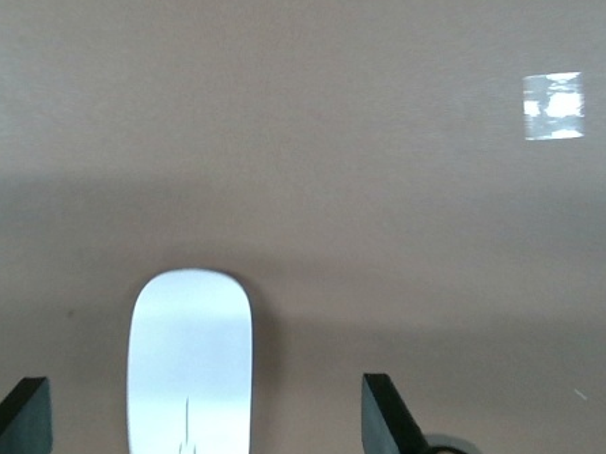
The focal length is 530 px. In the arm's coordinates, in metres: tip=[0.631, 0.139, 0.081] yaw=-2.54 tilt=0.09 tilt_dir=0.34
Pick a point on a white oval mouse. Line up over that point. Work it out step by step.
White oval mouse: pixel (190, 333)
Where the gripper would land: (235, 311)
Offset right in the image: about -0.020 m
Offset up in the image: about -0.010 m
Image right, in the arm's axes = (cos(yaw), sin(yaw)) = (cos(-2.54), sin(-2.54)) = (-0.824, -0.566)
Image up, in the arm's axes = (-sin(yaw), cos(yaw)) = (0.566, -0.824)
Move = offset right * image right + offset up * image up = -0.020 * (-0.824, -0.566) + (-0.010) * (0.566, -0.824) = (0.011, 0.020) m
Target = tip + move = (0.631, 0.139) + (0.011, 0.020) = (0.642, 0.159) m
Distance to move = sqrt(0.011^2 + 0.020^2) = 0.023 m
Lined up to begin with (within 0.02 m)? 0.023 >= 0.02, so no
